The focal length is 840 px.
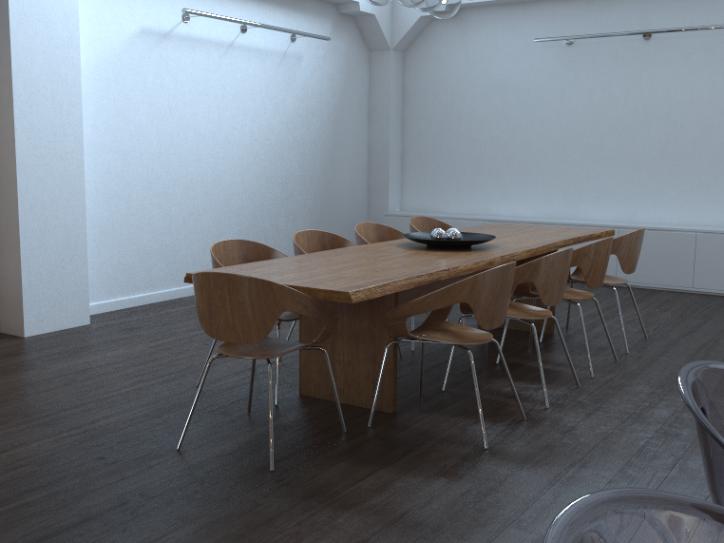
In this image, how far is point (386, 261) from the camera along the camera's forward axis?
4.67 m

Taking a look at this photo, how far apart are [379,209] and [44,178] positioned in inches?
197

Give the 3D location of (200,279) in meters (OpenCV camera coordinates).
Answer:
(-0.71, 0.03, 3.67)

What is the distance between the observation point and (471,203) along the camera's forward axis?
1003 centimetres

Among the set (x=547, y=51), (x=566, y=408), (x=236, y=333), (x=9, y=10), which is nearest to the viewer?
(x=236, y=333)

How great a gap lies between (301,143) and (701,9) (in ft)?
13.9

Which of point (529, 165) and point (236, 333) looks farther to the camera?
point (529, 165)

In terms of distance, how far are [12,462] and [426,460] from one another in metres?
1.81

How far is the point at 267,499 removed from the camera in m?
3.27

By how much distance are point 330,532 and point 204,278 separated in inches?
49.0

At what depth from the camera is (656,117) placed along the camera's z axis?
348 inches

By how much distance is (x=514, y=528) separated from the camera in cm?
308

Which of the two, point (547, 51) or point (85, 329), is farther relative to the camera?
point (547, 51)

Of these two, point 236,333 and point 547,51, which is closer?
point 236,333

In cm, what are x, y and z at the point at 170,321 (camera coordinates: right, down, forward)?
(-153, 40, 665)

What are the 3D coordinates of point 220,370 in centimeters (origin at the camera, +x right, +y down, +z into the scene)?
(-88, 61, 520)

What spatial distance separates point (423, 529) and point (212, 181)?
5533mm

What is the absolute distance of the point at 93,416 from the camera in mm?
4238

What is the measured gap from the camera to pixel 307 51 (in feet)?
29.9

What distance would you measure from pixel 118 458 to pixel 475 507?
1568 millimetres

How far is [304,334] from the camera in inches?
183

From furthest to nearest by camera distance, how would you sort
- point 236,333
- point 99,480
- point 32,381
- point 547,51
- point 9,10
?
1. point 547,51
2. point 9,10
3. point 32,381
4. point 236,333
5. point 99,480

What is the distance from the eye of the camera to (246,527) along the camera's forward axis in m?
3.03
